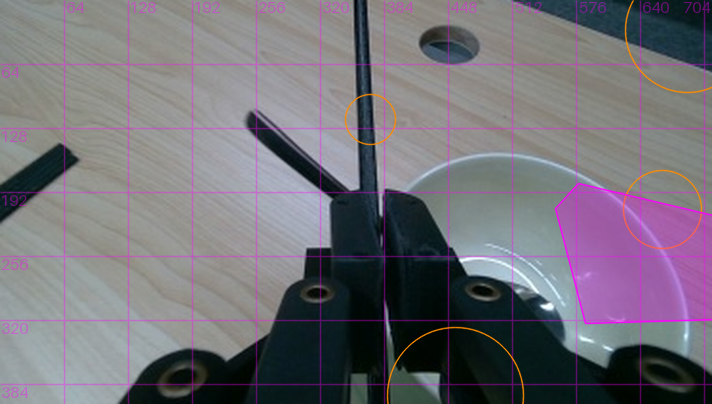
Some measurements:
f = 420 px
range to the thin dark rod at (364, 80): 13 centimetres.
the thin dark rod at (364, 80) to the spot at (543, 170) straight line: 11 centimetres.
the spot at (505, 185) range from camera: 21 centimetres.
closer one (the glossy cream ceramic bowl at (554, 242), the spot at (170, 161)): The glossy cream ceramic bowl at (554, 242).
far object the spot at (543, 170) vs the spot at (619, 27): The spot at (619, 27).
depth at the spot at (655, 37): 130 centimetres.
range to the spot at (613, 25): 133 centimetres.
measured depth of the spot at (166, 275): 24 centimetres.
